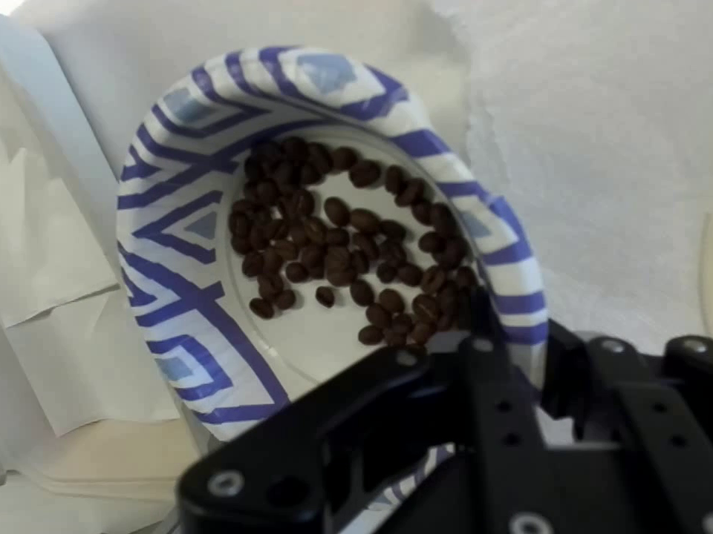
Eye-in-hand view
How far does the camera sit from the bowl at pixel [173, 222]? roughly 19.6 centimetres
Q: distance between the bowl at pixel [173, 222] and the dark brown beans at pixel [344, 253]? roughly 6.1 centimetres
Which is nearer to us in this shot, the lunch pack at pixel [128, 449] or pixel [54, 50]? pixel [54, 50]
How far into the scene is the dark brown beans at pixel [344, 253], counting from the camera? roughly 19.3 centimetres
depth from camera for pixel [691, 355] roughly 11.5 centimetres
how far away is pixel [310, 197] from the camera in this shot roughly 19.2 centimetres
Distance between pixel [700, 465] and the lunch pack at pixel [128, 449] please roughly 30.1 centimetres
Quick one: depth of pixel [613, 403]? roughly 9.7 centimetres
